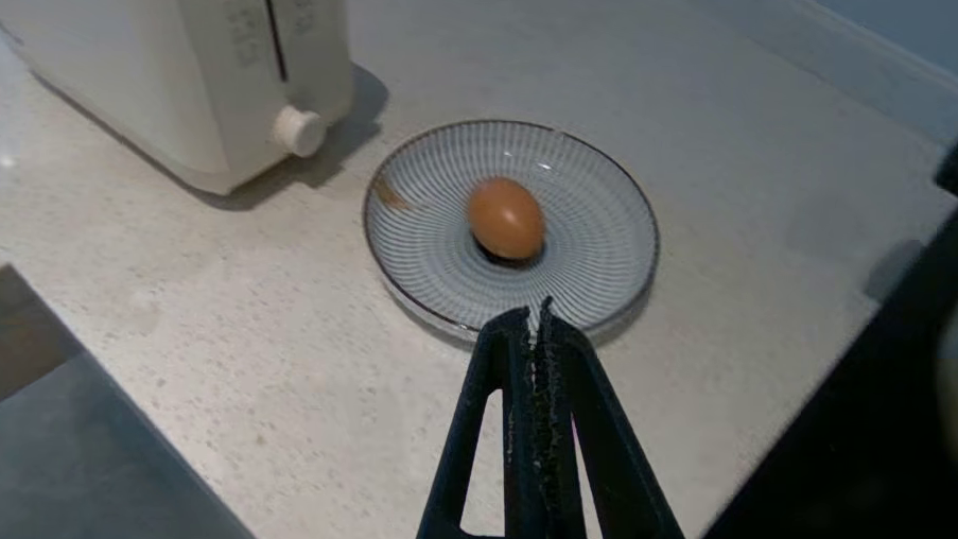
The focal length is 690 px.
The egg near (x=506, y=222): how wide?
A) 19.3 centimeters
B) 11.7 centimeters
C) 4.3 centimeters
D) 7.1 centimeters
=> C
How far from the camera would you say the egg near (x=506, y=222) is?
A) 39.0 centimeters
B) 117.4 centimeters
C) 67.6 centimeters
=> A
